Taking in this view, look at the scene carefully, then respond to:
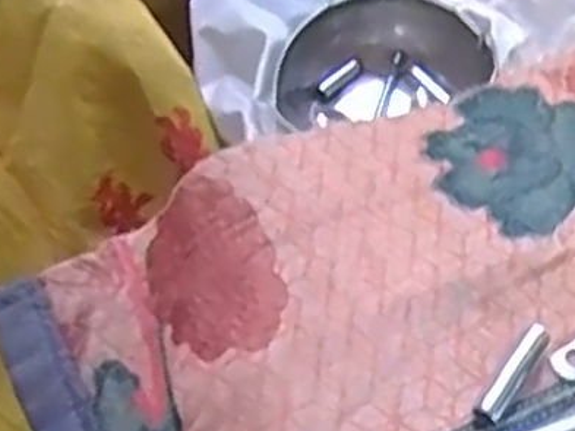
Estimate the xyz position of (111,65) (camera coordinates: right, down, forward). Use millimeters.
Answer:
(-119, -103, 654)

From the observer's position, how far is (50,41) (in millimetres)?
661

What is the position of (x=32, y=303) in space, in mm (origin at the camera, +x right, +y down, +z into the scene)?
(-110, 38, 422)

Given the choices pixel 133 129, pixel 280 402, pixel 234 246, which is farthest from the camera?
pixel 133 129

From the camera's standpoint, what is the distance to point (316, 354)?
37.5 cm

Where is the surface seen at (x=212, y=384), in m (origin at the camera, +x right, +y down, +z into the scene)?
(-0.029, 0.066, 0.381)

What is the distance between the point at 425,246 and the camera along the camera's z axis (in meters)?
0.403

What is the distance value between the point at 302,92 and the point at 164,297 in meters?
0.310

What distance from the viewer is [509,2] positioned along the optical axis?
26.76 inches

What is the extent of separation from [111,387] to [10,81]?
0.350 metres

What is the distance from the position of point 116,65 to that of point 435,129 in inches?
10.98

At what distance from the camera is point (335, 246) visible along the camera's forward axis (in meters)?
0.404

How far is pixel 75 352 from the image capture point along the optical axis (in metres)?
0.417

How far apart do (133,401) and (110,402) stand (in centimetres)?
1.1

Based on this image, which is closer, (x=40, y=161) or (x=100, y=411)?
(x=100, y=411)

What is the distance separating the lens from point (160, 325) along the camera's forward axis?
1.347ft

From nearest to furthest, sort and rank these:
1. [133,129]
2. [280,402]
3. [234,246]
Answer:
[280,402], [234,246], [133,129]

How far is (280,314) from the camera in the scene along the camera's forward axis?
38.9 cm

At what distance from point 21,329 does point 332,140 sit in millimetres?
162

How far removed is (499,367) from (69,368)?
0.179m

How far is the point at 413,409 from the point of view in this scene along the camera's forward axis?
36.7 cm

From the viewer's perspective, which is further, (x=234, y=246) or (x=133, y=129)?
(x=133, y=129)

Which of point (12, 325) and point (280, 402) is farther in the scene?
point (12, 325)
